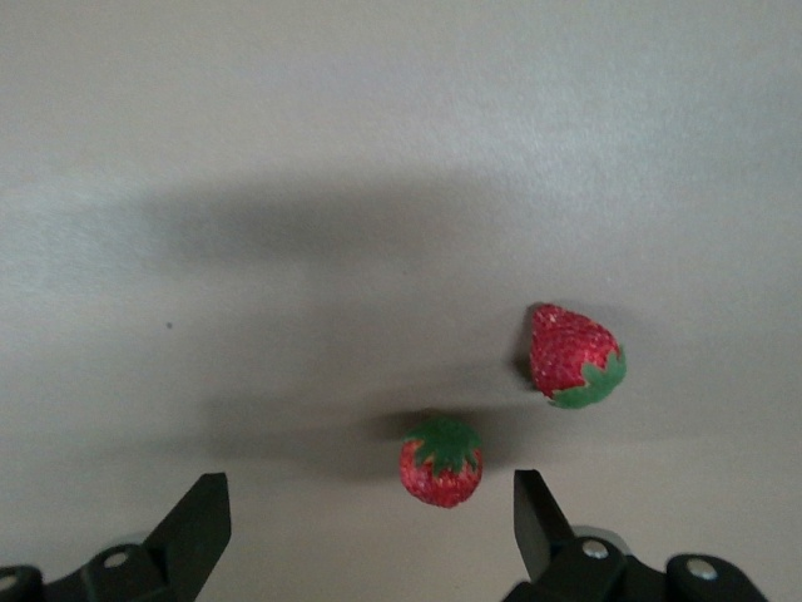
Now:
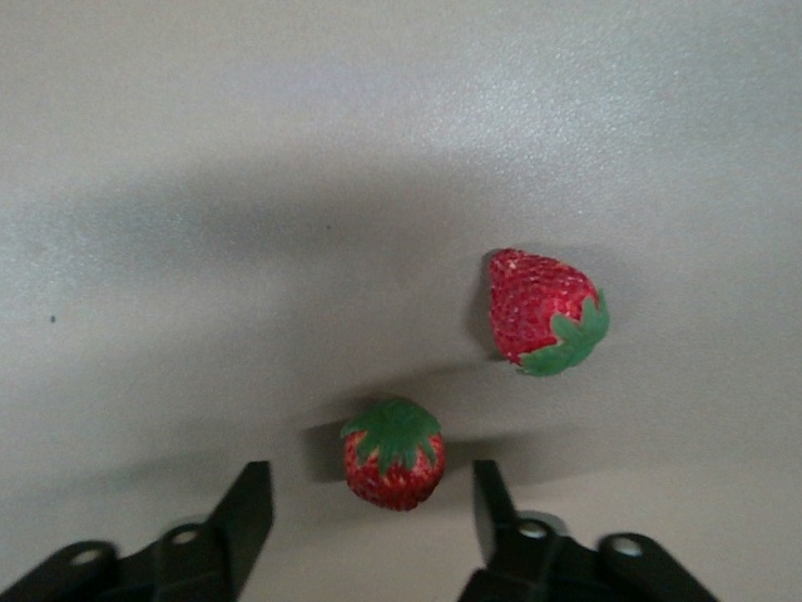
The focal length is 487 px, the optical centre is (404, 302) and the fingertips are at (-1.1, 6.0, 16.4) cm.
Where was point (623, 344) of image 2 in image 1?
[634, 387]
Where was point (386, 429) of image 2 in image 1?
[440, 440]
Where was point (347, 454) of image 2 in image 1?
[405, 457]
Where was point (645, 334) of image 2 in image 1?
[653, 380]
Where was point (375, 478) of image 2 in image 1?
[428, 479]
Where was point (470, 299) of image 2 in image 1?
[514, 339]
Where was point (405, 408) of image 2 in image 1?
[454, 423]
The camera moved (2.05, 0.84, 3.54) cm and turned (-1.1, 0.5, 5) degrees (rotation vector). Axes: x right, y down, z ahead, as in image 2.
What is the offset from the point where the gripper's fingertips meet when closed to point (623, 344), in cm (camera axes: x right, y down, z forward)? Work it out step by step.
Same point in image 1: (634, 387)
Lens distortion: small, but the shift is too small to rely on once the turn is undone
Estimated depth: about 15.2 cm
Right of the camera = (x - centre x) * depth / focal length = (623 - 404) * 15.2 / 487 = 6.8 cm
Down from the camera = (y - centre y) * depth / focal length = (344 - 302) * 15.2 / 487 = 1.3 cm
From the fingertips = (right, down, depth) - fingertips = (6.8, 1.3, 15.2) - (-1.1, 6.0, 16.4) = (7.9, -4.7, -1.2) cm
Between the fingers? no
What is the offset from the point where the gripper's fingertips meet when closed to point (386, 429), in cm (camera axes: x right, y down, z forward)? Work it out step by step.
Same point in image 1: (440, 440)
Lens distortion: small
Corrected for the turn = (440, 440) rotated by (1.1, -0.5, -5) degrees = (447, 426)
Shift in x = 447 - 386 = 61 px
Pixels from centre = 447 - 404 = 43 px
Depth = (focal length * move right - pixels from centre * move ahead) / shift = (487 * 2.05 - 43 * 3.54) / 61 = (998.35 - 152.22) / 61 = 846.13 / 61 = 13.9 cm
Right of the camera = (x - centre x) * depth / focal length = (386 - 404) * 13.9 / 487 = -0.5 cm
Down from the camera = (y - centre y) * depth / focal length = (429 - 302) * 13.9 / 487 = 3.6 cm
From the fingertips = (right, down, depth) - fingertips = (-0.5, 3.6, 13.9) - (-1.1, 6.0, 16.4) = (0.6, -2.4, -2.5) cm
Between the fingers? no
